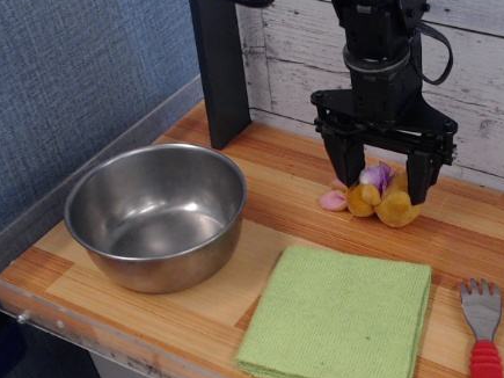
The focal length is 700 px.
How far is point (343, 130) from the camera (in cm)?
47.3
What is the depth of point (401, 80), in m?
0.43
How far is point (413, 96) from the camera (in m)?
0.46
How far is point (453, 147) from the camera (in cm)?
45.2
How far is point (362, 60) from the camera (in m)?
0.41
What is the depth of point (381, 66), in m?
0.41
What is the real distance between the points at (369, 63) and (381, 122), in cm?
4.5
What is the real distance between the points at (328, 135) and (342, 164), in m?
0.03
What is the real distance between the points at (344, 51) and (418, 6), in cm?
5.1
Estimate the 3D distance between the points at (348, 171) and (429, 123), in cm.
7.9
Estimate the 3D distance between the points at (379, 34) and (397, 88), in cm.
4.3
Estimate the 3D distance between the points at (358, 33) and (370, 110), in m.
0.06
